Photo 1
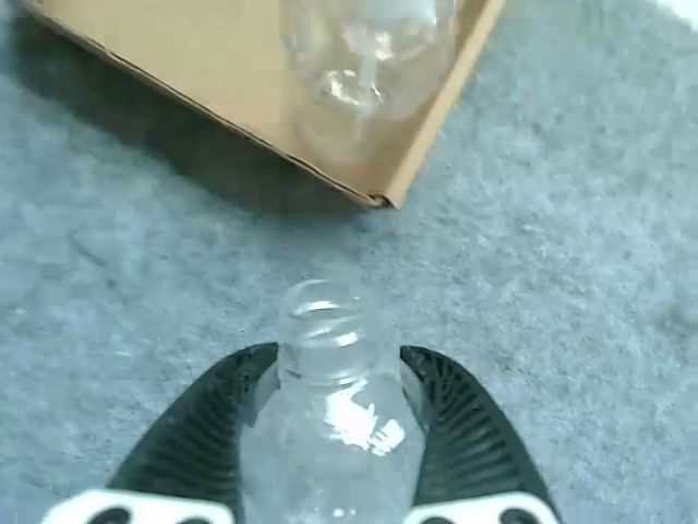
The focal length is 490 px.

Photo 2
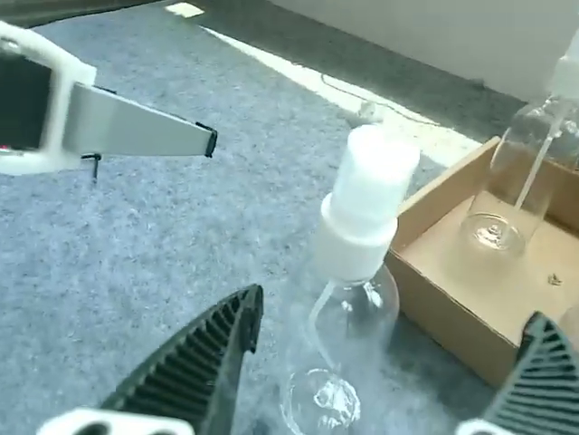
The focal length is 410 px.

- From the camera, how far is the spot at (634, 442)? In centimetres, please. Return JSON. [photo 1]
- {"answer_cm": 22.1}
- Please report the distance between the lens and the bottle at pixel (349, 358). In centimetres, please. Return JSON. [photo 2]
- {"answer_cm": 13.8}
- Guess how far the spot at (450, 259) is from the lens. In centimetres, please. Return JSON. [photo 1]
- {"answer_cm": 20.5}
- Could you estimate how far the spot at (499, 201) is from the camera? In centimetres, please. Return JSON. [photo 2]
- {"answer_cm": 24.9}
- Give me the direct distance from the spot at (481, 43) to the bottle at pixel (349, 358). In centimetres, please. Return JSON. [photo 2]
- {"answer_cm": 41.6}
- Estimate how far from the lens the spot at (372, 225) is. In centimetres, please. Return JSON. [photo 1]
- {"answer_cm": 20.0}
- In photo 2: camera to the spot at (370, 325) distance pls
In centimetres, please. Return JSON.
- {"answer_cm": 13.0}
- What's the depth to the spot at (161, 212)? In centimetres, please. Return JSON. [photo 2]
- {"answer_cm": 28.3}
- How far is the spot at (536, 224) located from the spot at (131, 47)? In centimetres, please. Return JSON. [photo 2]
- {"answer_cm": 46.4}
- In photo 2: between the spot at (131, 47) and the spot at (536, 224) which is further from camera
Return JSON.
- {"answer": "spot at (131, 47)"}
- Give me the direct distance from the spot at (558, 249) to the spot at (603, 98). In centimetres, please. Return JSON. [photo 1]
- {"answer_cm": 6.6}
